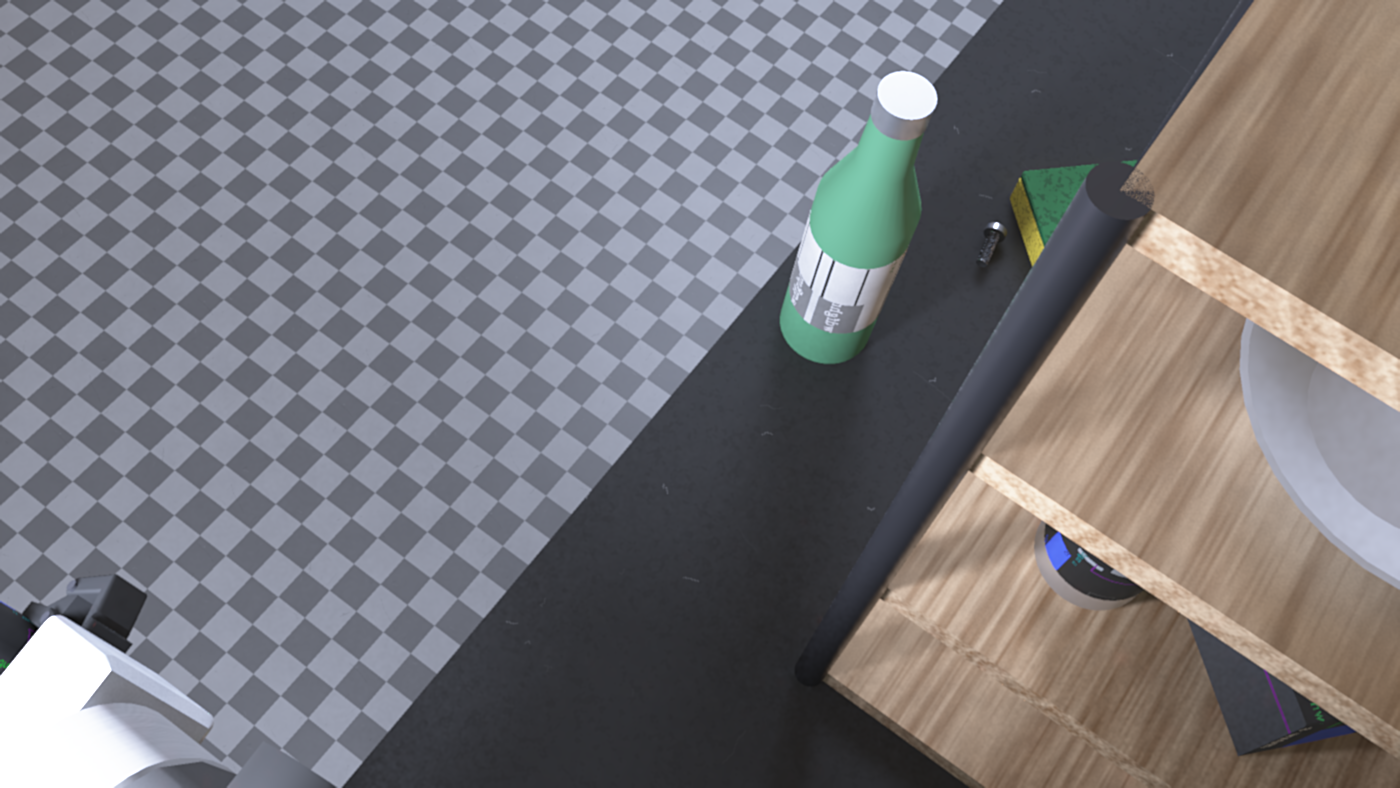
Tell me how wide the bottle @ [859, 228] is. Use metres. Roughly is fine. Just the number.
0.06
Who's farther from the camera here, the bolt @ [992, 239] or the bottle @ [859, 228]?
bolt
